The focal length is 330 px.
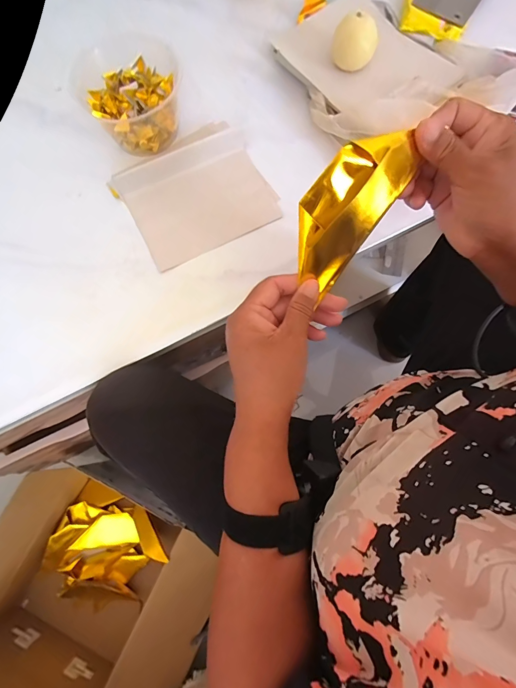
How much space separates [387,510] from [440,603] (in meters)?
0.054

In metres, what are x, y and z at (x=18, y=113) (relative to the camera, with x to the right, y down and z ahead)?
(-0.368, -0.354, 0.508)

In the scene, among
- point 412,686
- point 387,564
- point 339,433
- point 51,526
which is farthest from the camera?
point 51,526

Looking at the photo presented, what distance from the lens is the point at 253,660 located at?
210 millimetres

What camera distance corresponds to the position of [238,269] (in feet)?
1.431

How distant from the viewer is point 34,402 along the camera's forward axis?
40.8cm

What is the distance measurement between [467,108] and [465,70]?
317 millimetres

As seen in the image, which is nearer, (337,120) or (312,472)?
(312,472)

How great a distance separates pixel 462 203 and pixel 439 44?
402 millimetres

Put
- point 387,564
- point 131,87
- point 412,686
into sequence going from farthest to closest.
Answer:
point 131,87
point 387,564
point 412,686

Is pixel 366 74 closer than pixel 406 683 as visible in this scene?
No

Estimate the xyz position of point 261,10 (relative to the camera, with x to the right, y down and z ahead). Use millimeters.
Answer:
(5, -542, 538)

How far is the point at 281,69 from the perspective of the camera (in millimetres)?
492

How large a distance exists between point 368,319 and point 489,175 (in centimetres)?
59.4

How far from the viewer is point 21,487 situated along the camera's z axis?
65.0cm

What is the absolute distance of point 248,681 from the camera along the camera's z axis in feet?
0.675

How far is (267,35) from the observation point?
51.3 cm

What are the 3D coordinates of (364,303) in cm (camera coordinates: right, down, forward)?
(24.7, -9.3, 76.9)

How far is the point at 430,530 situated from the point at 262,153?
0.489m

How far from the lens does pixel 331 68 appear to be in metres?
0.480

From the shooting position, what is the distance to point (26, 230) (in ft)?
1.510

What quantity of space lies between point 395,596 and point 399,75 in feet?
1.994
